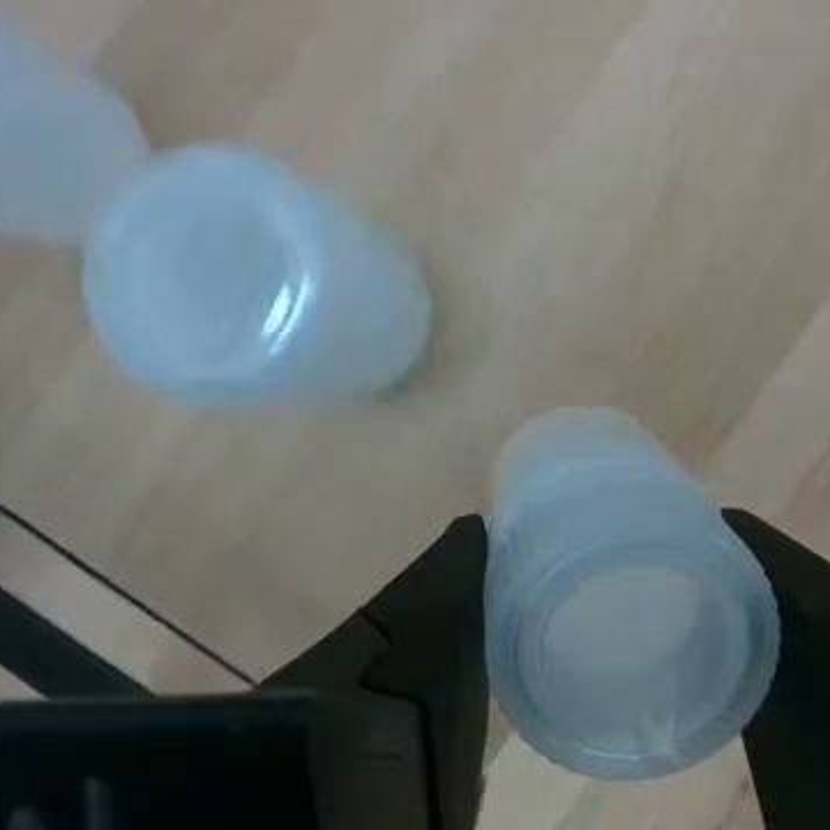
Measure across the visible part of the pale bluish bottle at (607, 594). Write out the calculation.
Real size: about 3.2 cm
Edge pixels: (485, 594), (773, 594)
Size in pixels = 773 - 485 = 288 px
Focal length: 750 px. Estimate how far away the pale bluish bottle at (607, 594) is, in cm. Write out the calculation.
Distance = focal length * real size / size in pixels = 750 * 3.2 / 288 = 8.3 cm
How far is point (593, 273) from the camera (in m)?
0.291
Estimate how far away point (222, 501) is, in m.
0.154
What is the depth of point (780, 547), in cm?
9.1
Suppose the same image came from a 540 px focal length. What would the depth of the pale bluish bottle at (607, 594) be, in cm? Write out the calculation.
Distance = focal length * real size / size in pixels = 540 * 3.2 / 288 = 6.0 cm
